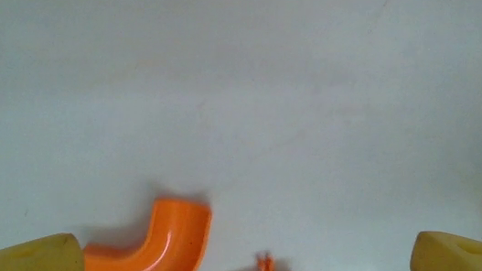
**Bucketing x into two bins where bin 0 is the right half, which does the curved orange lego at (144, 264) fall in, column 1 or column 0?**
Column 1

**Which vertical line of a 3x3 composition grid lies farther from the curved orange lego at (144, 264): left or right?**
Right

